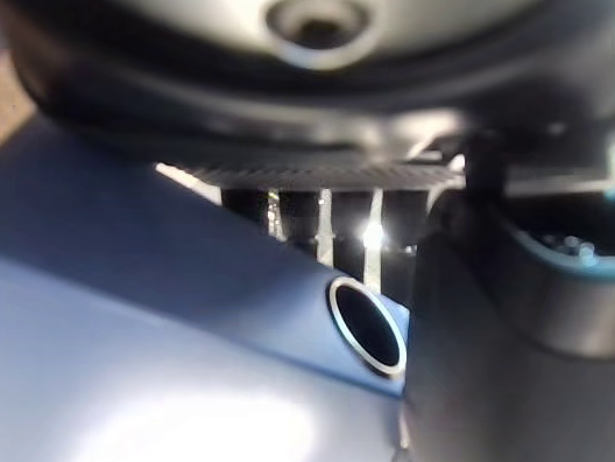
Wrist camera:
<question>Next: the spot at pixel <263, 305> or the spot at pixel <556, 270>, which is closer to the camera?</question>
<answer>The spot at pixel <556, 270></answer>
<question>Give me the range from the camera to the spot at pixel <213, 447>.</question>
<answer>Approximately 6 cm</answer>
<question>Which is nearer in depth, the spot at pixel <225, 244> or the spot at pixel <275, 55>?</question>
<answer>The spot at pixel <275, 55></answer>
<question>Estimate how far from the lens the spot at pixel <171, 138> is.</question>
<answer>Approximately 6 cm</answer>
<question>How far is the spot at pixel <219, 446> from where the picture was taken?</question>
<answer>Approximately 6 cm</answer>
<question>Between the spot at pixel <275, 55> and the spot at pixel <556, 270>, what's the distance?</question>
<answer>Approximately 4 cm</answer>
